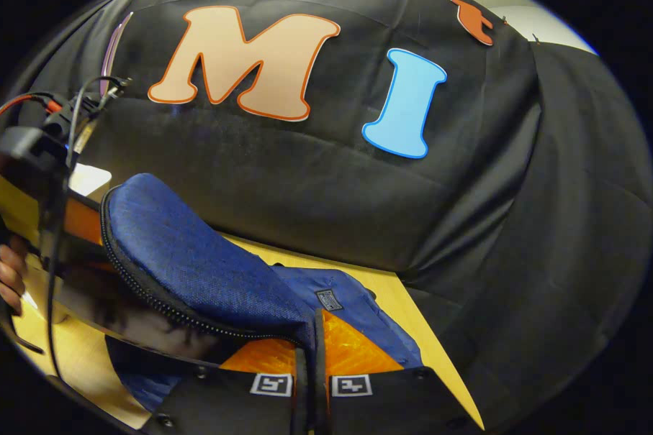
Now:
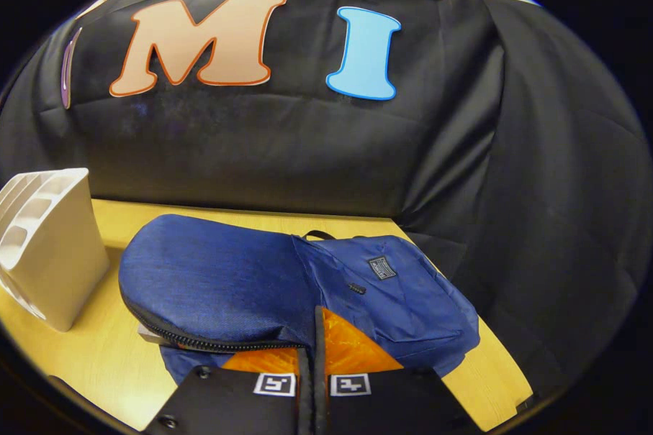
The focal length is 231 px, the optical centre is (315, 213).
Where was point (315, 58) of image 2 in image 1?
[356, 103]
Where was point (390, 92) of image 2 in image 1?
[422, 150]
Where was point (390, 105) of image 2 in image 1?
[419, 164]
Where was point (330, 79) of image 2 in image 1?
[366, 129]
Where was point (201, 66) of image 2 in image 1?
[243, 90]
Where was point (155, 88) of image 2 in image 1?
[193, 102]
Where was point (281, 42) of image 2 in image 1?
[326, 79]
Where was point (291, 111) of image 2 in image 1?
[322, 155]
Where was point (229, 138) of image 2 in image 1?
[256, 171]
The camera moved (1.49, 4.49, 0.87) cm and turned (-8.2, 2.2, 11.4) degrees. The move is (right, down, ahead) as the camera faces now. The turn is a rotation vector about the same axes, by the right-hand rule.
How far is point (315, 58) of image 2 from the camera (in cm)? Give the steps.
Same point in image 1: (356, 103)
Lens distortion: too large to triangulate
Depth ~ 41.9 cm
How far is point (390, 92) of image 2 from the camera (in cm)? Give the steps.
Same point in image 1: (422, 150)
Lens distortion: too large to triangulate
Depth ~ 49.0 cm
